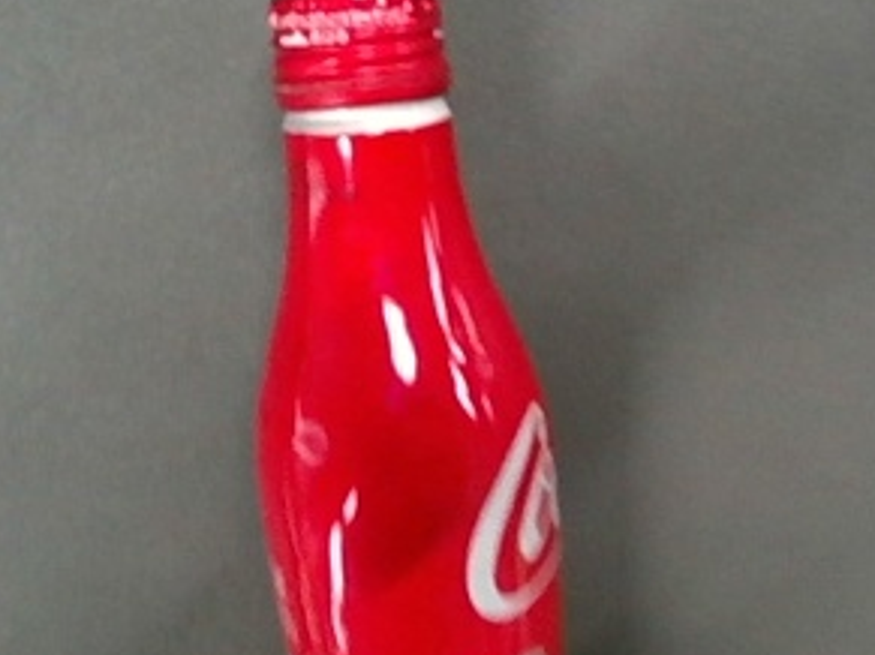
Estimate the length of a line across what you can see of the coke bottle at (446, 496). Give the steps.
Real size ~ 4.6 cm
Edges: (266, 517), (556, 484)
Size in the image = sqrt((556 - 266)**2 + (517 - 484)**2) = 292 px
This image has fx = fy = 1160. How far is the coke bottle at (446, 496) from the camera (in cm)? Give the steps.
Distance = focal length * real size / size in the image = 1160 * 4.6 / 292 = 18.3 cm
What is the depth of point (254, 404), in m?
0.219
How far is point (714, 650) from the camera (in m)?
0.246
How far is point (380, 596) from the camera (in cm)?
17.7
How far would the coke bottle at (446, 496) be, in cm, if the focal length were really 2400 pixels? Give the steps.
Distance = focal length * real size / size in the image = 2400 * 4.6 / 292 = 37.8 cm
